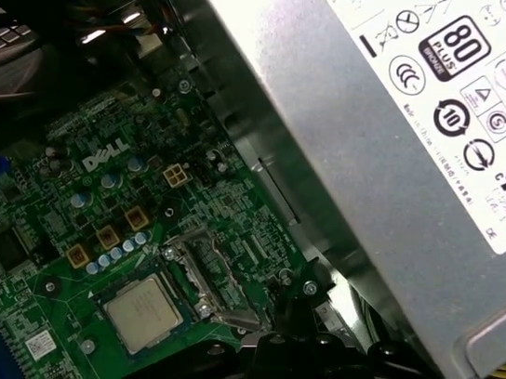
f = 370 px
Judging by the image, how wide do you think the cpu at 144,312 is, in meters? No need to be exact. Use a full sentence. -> To fit around the cpu at 144,312, the fingers should spread 0.03m.
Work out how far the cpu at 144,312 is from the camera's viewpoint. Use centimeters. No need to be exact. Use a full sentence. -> The cpu at 144,312 has a depth from the camera of 19cm.
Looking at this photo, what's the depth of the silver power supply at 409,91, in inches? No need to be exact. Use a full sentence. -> The distance from the camera to the silver power supply at 409,91 is 3in.
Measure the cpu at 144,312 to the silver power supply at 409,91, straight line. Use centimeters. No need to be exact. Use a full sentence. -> Going straight from the cpu at 144,312 to the silver power supply at 409,91 covers 18cm.
